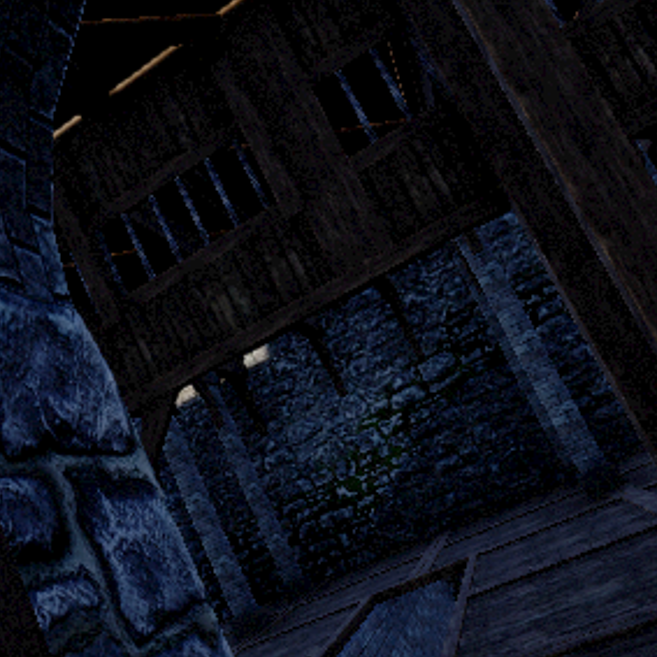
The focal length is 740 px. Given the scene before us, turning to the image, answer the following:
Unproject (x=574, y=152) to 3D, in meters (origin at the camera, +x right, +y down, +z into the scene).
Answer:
(1.25, -0.89, 4.36)

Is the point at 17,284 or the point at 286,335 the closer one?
the point at 17,284

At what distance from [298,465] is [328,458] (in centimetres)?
79

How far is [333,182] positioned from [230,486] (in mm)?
13435

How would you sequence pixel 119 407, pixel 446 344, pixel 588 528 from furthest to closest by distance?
pixel 446 344 → pixel 588 528 → pixel 119 407

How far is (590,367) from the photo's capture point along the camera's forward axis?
56.4 ft

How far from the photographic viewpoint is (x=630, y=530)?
25.0 ft

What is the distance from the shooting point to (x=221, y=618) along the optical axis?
17.4 meters

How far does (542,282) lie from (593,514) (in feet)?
28.9

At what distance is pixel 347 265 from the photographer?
6699 millimetres

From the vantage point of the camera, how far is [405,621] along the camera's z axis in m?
11.6

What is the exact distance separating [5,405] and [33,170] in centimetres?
105

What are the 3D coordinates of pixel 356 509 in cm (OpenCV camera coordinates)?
(62, 449, 1813)

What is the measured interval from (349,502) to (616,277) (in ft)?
48.1

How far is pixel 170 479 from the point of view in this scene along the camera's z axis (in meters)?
18.7

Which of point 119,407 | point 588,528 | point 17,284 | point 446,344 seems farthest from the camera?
point 446,344

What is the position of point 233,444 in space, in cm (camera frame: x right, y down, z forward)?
(-217, 263, 1634)

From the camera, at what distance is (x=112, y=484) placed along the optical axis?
218cm

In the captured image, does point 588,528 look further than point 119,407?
Yes

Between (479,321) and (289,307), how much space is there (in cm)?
1206

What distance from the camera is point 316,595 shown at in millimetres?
14651

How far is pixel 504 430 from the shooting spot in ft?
57.0

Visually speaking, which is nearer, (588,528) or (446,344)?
(588,528)
